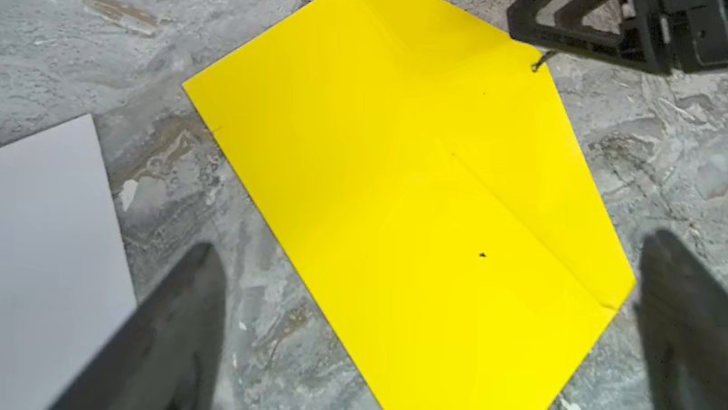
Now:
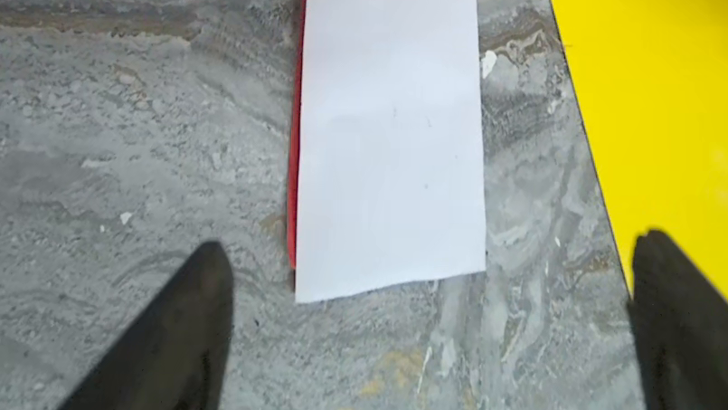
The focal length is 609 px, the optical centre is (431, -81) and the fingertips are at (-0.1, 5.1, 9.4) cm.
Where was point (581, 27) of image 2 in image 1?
[226, 106]
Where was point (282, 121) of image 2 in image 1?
out of view
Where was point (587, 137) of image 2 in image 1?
[256, 205]
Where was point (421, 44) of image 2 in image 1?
[28, 220]
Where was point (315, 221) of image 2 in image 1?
out of view
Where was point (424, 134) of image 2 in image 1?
[49, 307]
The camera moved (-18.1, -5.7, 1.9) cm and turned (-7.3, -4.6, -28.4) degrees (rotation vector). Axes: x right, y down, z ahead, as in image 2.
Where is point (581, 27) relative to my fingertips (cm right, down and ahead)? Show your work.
Match in image 1: (226, 106)
Lens distortion: small
With the camera's turn undone = (226, 106) rotated by (7.3, 4.6, 28.4) degrees = (238, -79)
Parallax in x = 238 - 581 = -343 px
Pixels from centre = 238 - 431 = -193 px
Depth = (focal length × move right - pixels from centre × move ahead) / parallax = (609 × (-18.1) - (-193) × 1.9) / (-343) = (-11022.9 - (-366.7)) / (-343) = -10656.2 / (-343) = 31.1 cm
Right of the camera ≈ 7.6 cm
Down from the camera ≈ 5.1 cm
From the fingertips = (right, down, depth) - fingertips = (7.6, 5.1, 31.1) - (-0.1, 5.1, 9.4) = (7.7, 0.0, 21.7) cm
Would the fingertips close on that exact spot? no
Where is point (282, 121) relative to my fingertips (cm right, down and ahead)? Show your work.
Match in image 1: out of view, so can't triangulate
Depth ≈ 24.9 cm
Right of the camera ≈ -6.1 cm
Down from the camera ≈ 7.7 cm
From the fingertips = (right, down, depth) - fingertips = (-6.1, 7.7, 24.9) - (-0.1, 5.1, 9.4) = (-6.0, 2.6, 15.5) cm
Would the fingertips close on that exact spot? no
